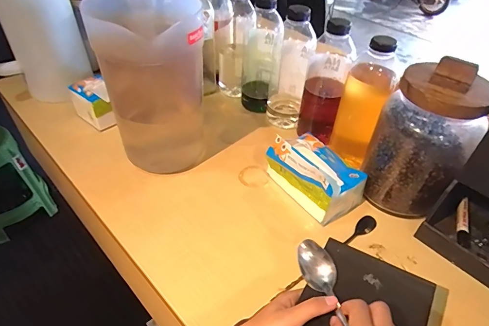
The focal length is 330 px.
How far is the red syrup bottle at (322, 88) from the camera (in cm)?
64.0
